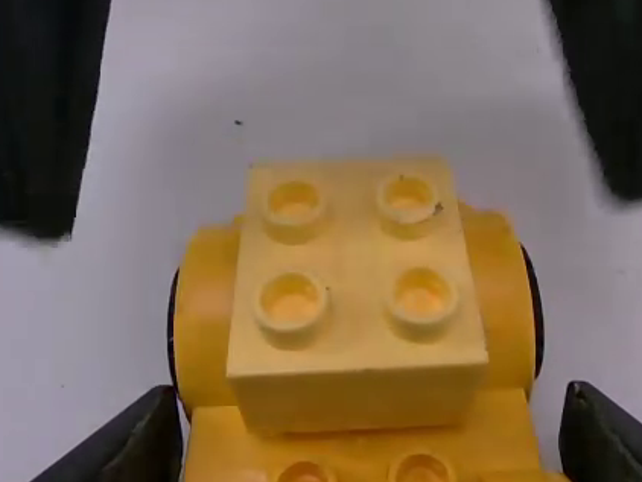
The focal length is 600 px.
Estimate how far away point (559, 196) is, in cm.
14.9
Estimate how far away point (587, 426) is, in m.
0.08
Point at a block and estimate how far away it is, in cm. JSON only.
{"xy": [356, 329], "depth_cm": 7.5}
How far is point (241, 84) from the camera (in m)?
0.19
